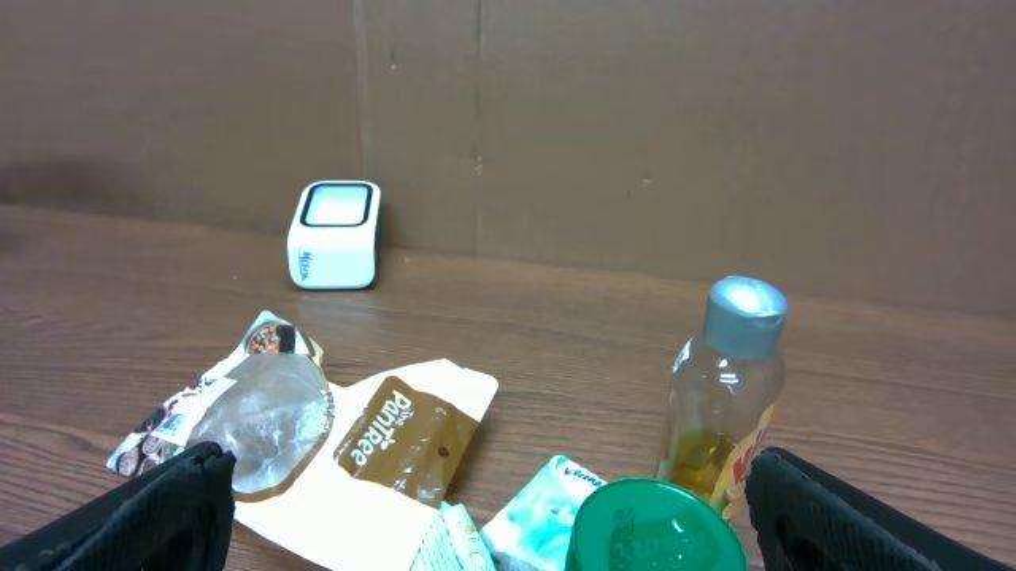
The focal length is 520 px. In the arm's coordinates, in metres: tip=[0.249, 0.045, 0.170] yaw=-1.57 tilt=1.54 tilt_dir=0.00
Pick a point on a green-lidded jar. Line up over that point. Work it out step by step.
Green-lidded jar: at (654, 525)
Where the gripper would land: below the image
Offset right in the image ≈ 0.062 m
Offset up in the image ≈ 0.070 m
Image right, in the arm's axes = (cos(yaw), sin(yaw)) = (cos(-1.57), sin(-1.57)) = (0.001, -1.000)
Image up, in the arm's axes = (-sin(yaw), cos(yaw)) = (1.000, 0.001)
Move = offset right × image right + offset up × image up = 0.062 × (0.001, -1.000) + 0.070 × (1.000, 0.001) = (0.070, -0.062) m
New position = tip + move = (0.249, 0.045) + (0.070, -0.062) = (0.319, -0.017) m
Distance to move = √(0.070² + (-0.062)²) = 0.094 m
Lined up already (within 0.02 m)? 0.094 ≥ 0.02, so no
